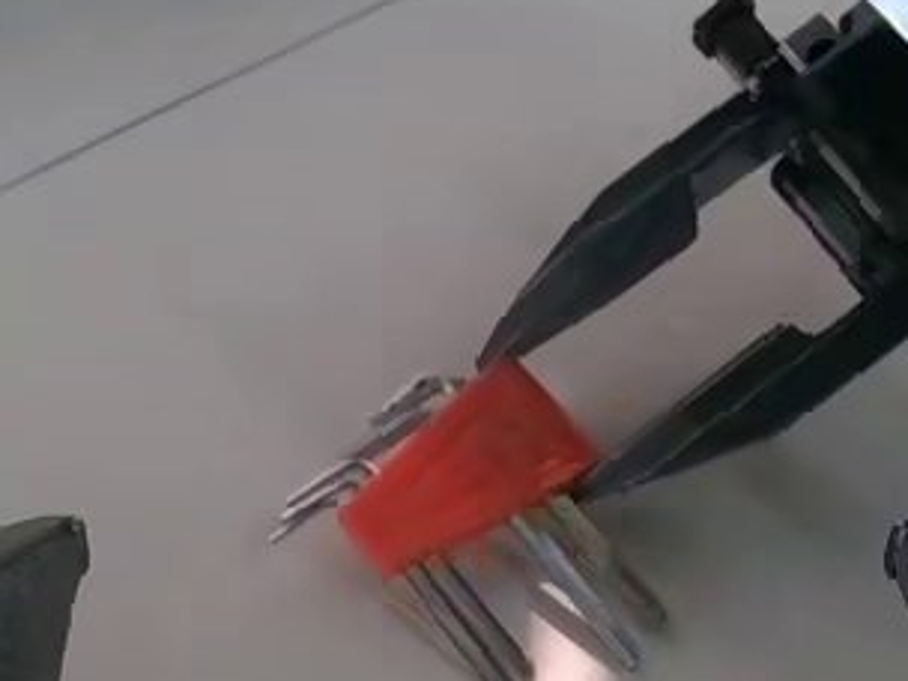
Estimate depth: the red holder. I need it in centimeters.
About 23.3 cm.

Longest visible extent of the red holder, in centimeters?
About 4.9 cm.

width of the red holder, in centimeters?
About 2.5 cm.

